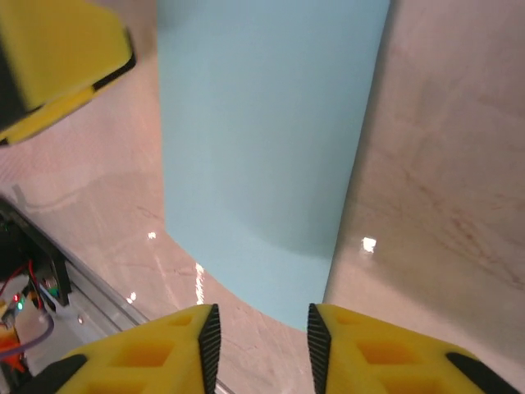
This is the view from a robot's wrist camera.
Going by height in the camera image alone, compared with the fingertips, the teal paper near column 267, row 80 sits higher.
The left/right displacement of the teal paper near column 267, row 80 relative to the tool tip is 0.1cm to the right.
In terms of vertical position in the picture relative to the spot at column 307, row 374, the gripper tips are further up.
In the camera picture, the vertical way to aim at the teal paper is up.
